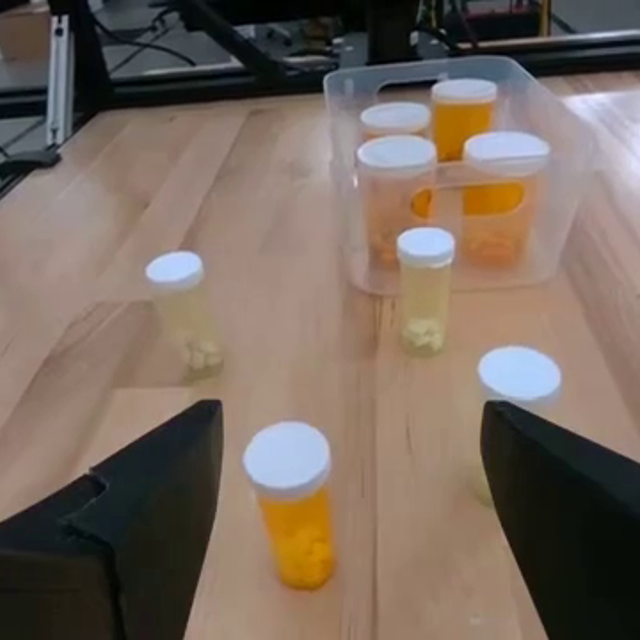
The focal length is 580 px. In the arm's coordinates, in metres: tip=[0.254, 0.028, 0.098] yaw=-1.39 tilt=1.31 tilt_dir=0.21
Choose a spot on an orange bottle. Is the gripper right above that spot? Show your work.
Orange bottle: at (288, 504)
Spot straight below the gripper: below the image
Error right in the image ~ -0.021 m
Error up in the image ~ 0.023 m
Image right, in the arm's axes = (cos(yaw), sin(yaw)) = (cos(-1.39), sin(-1.39)) = (0.180, -0.984)
Image up, in the arm's axes = (-sin(yaw), cos(yaw)) = (0.984, 0.180)
Move = error right * image right + error up * image up = -0.021 * (0.180, -0.984) + 0.023 * (0.984, 0.180) = (0.019, 0.025) m
Goal = tip + move = (0.254, 0.028) + (0.019, 0.025) = (0.273, 0.053) m
Length of the move = sqrt(0.019**2 + 0.025**2) = 0.031 m
Lined up (within 0.02 m)? 0.031 >= 0.02, so no
